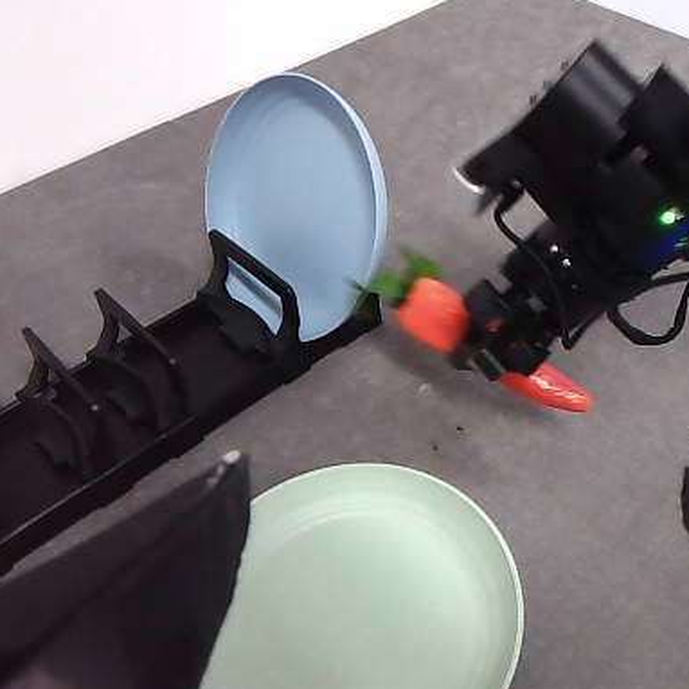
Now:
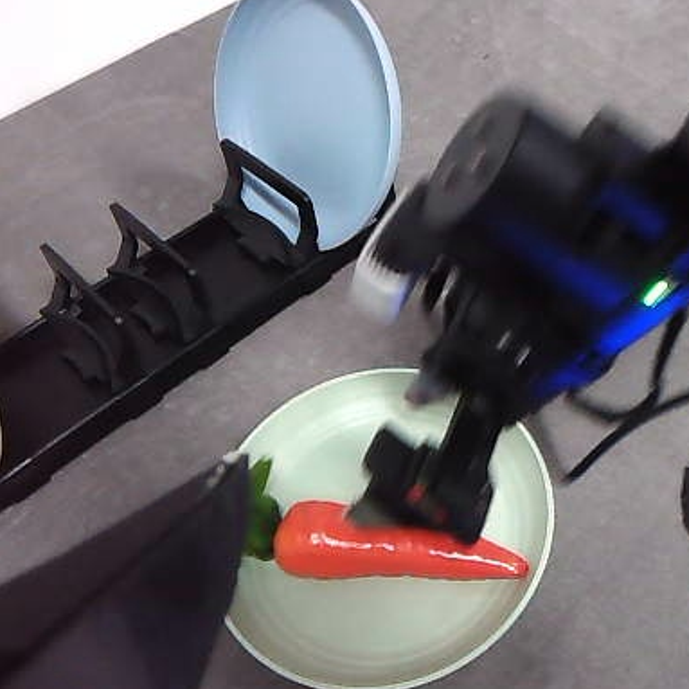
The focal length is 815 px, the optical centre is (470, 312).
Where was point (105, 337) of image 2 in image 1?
[79, 422]
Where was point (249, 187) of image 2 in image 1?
[233, 276]
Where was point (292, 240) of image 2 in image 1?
[273, 329]
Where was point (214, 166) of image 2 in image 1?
[200, 253]
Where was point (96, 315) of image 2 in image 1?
[71, 400]
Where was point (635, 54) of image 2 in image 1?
hidden
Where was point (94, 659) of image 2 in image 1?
on the gripper
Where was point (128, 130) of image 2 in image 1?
[117, 214]
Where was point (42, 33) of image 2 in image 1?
[39, 118]
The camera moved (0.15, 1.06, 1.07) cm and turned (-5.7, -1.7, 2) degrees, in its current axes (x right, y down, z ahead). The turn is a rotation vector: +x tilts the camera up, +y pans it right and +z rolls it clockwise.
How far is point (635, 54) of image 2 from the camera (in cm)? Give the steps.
Same point in image 1: hidden, so can't triangulate
Estimated depth ≈ 79.9 cm
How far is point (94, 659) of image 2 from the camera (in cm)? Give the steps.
Same point in image 1: it moves with the camera, so can't triangulate
Estimated depth ≈ 8.6 cm
